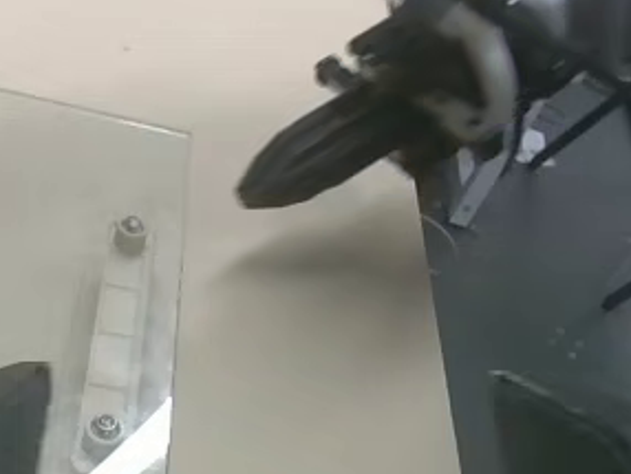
Which of the two, point (351, 49) or point (159, 375), is further from the camera? -> Probably point (351, 49).
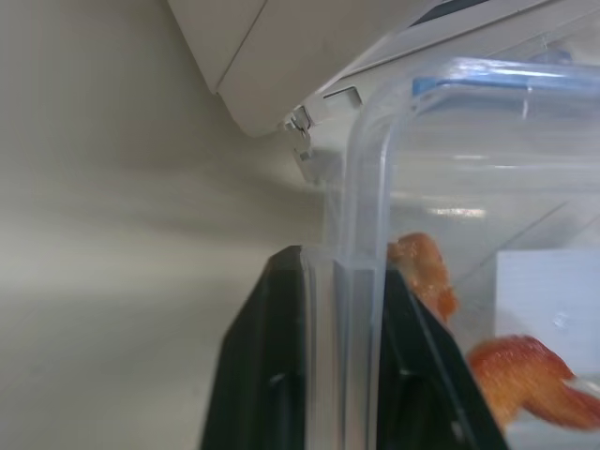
Which of the two, point (199, 205) or point (260, 13), is further from the camera? -> Probably point (199, 205).
